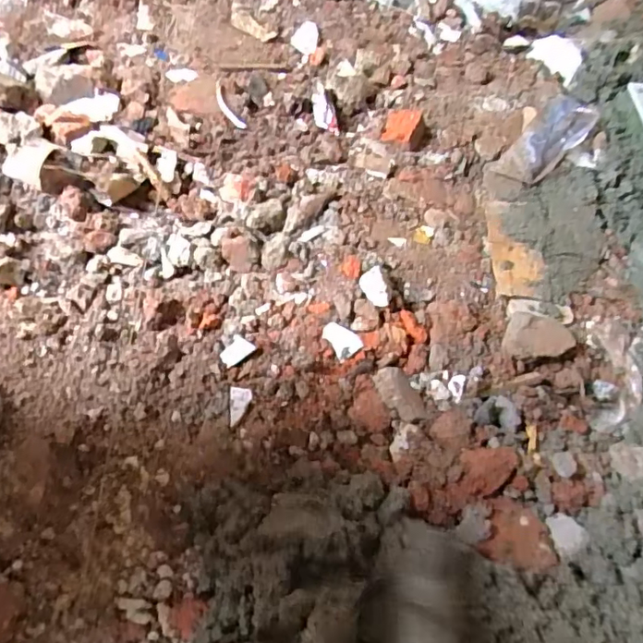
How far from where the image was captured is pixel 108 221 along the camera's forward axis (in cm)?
65.4

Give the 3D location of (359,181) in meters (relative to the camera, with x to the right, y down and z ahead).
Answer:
(0.047, -0.172, 0.681)

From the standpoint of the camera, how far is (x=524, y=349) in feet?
1.858

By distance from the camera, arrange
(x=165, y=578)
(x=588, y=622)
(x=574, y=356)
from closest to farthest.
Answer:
(x=588, y=622), (x=165, y=578), (x=574, y=356)

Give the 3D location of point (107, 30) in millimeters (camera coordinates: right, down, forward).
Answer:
(-340, -461, 878)

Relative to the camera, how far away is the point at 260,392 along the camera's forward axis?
1.791 feet

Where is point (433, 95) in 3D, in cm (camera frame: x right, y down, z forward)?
(15.9, -31.9, 78.1)

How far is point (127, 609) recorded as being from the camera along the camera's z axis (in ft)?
1.472

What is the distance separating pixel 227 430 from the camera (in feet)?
1.696

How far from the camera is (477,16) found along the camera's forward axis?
0.873 metres

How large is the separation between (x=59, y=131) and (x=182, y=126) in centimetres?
15.0

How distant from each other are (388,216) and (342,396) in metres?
0.231

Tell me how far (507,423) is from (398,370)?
0.381 ft

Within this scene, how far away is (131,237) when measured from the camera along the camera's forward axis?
0.651 metres

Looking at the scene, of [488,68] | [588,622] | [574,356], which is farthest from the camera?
[488,68]

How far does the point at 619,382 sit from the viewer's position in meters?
0.572

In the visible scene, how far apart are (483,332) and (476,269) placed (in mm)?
85

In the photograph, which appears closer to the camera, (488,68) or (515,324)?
(515,324)

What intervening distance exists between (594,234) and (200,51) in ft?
2.042

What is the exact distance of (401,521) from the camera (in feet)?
1.527

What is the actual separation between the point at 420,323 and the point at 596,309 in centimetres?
20.3

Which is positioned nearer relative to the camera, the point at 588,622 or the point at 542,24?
the point at 588,622

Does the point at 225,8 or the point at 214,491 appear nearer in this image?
the point at 214,491
